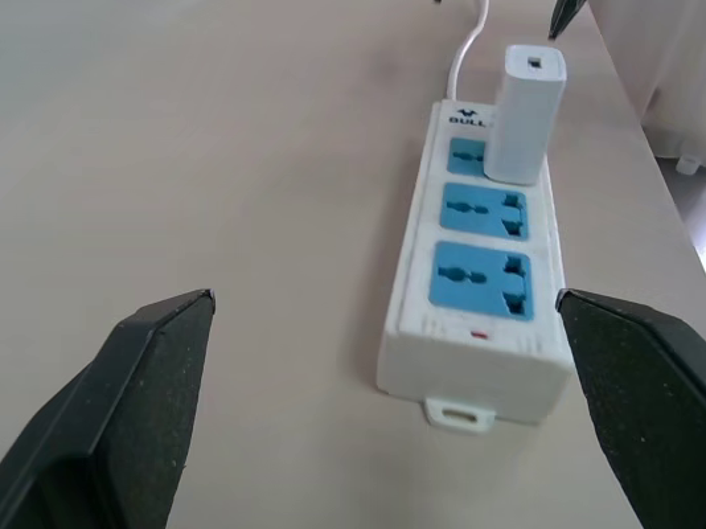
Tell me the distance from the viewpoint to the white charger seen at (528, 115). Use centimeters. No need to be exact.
20 cm
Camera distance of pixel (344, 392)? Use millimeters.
173 mm
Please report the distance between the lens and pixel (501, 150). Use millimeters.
214 mm
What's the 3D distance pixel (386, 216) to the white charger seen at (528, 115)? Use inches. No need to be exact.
3 in
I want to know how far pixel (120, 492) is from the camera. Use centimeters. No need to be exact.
6 cm
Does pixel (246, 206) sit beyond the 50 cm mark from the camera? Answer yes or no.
No
